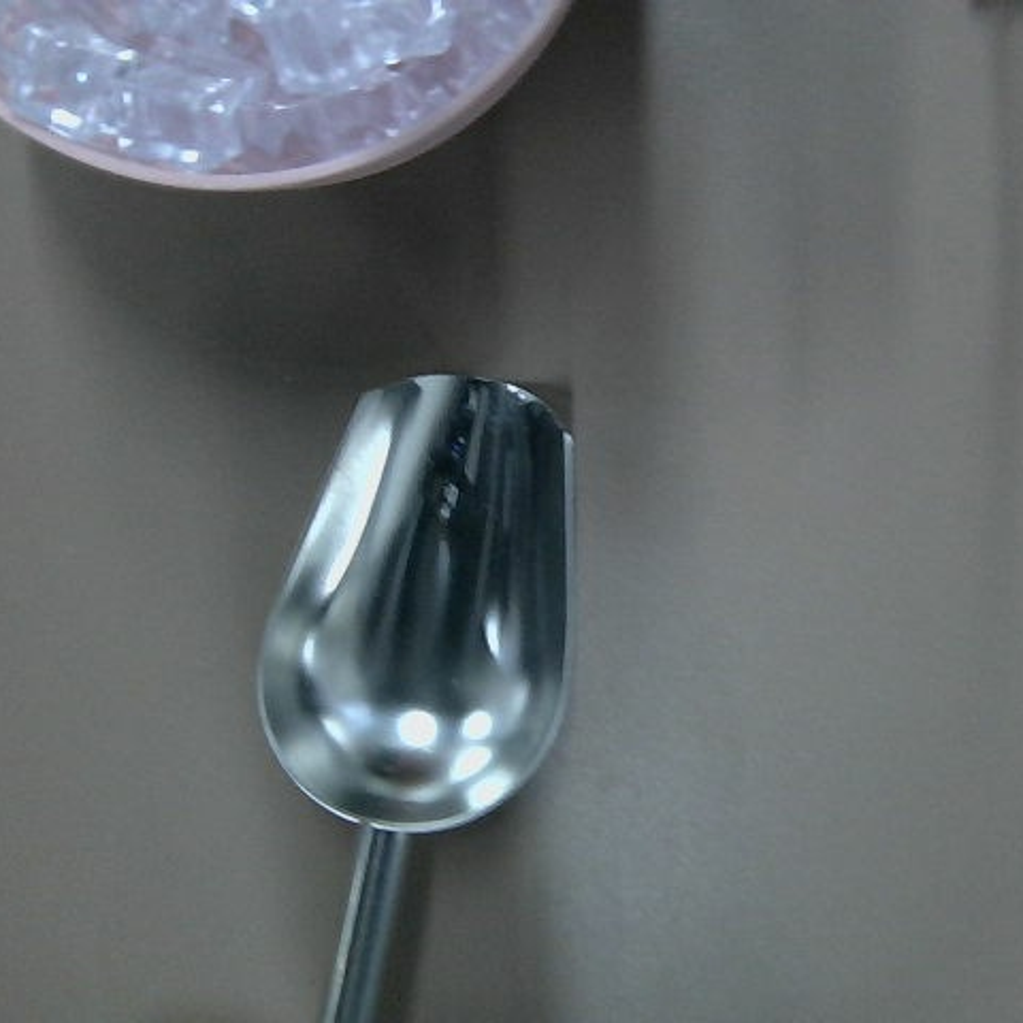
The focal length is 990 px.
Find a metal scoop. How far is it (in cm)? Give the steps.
Position in the image: (414, 659)
Opposite edges: (259, 693), (564, 706)
Size in pixels = √((564 − 259)² + (706 − 693)²) = 305 px
True size ≈ 9.7 cm
Distance = focal length × true size / size in pixels = 990 × 9.7 / 305 = 31.5 cm
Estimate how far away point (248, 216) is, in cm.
33.4
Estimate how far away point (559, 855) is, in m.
0.36
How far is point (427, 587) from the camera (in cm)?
31.9
